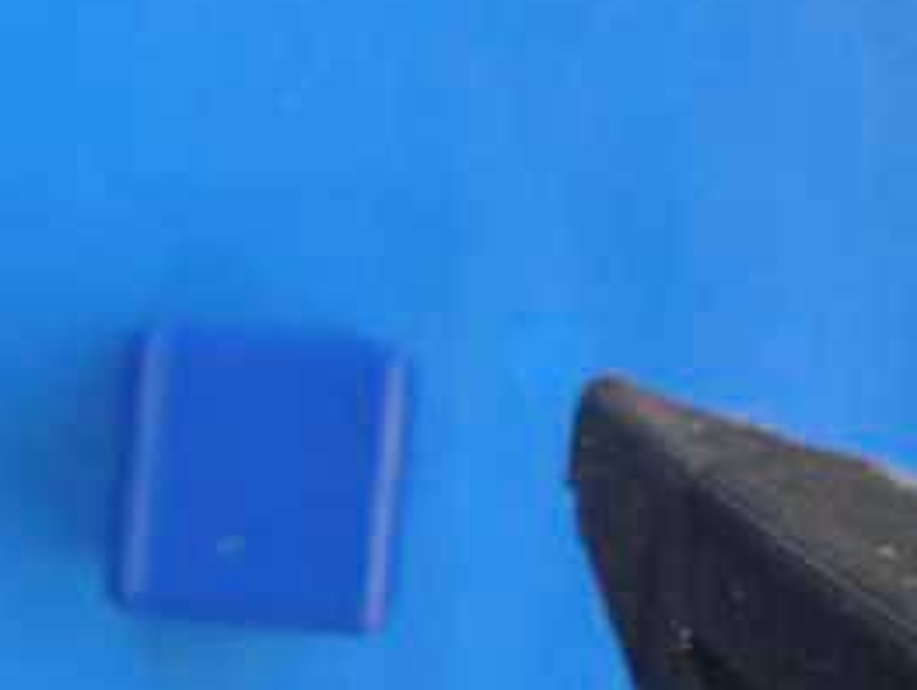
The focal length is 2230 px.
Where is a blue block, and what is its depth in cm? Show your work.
Position in the image: (260, 478)
Edge pixels: (247, 625), (272, 328)
Size in the image = √((272 - 247)² + (625 - 328)²) = 298 px
True size ≈ 4.1 cm
Distance = focal length × true size / size in the image = 2230 × 4.1 / 298 = 30.7 cm
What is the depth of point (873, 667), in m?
0.107
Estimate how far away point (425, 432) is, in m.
0.346
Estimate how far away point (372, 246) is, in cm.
34.5
